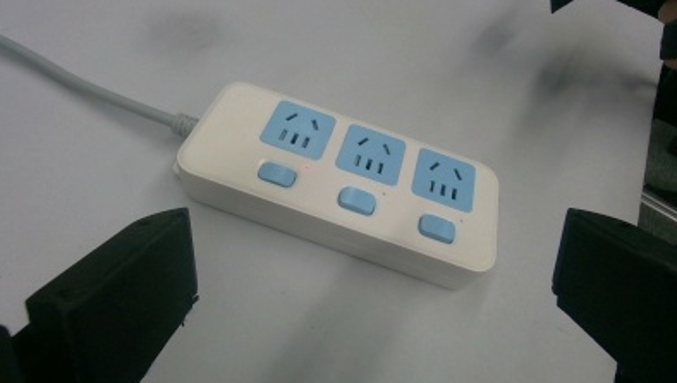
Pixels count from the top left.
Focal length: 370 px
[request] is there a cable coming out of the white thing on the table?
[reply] Yes, a grey one.
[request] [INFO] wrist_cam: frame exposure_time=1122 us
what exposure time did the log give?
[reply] 1122 us
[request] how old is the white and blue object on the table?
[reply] Its age can't be told from a photo.
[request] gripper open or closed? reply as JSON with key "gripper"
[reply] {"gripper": "open"}
[request] is the strip at 346,184 further away than 9 cm from cam
(yes/no)
[reply] Yes
[request] The surface at 401,189 or the surface at 442,95: which one is farther away from the camera?
[reply] The surface at 442,95
[request] does the surface at 182,105 sit closer to the lens than the surface at 456,248 does
(yes/no)
[reply] No
[request] How much farther off is the surface at 399,91 than the surface at 42,208?
[reply] 9.4 cm
